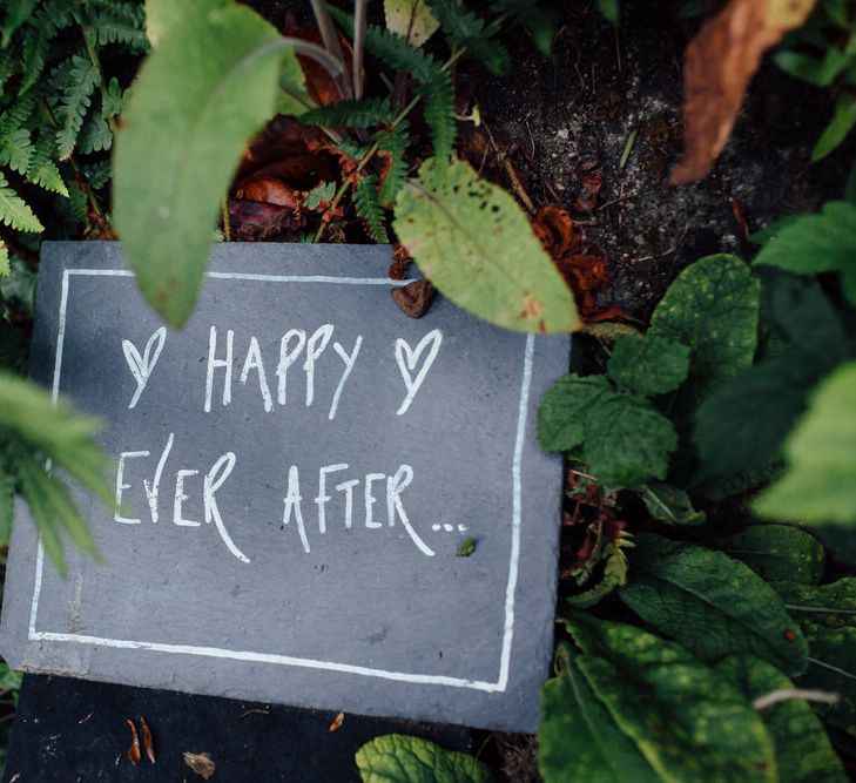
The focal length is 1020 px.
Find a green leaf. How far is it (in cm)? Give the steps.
Pixel: (710, 602)
Edge pixels: (631, 560), (804, 654)
Size in pixels = sqrt((804 - 631)**2 + (654 - 560)**2) = 197 px
Physical size ~ 9.8 cm
Distance = focal length * physical size / size in pixels = 1020 * 9.8 / 197 = 50.7 cm
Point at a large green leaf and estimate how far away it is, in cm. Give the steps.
Pixel: (482, 251)
Edge pixels: (411, 181), (566, 331)
Size in pixels = sqrt((566 - 411)**2 + (331 - 181)**2) = 216 px
Physical size ~ 10.2 cm
Distance = focal length * physical size / size in pixels = 1020 * 10.2 / 216 = 48.2 cm
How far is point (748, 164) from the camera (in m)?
0.527
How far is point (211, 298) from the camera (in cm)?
54.8
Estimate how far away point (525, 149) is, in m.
0.550
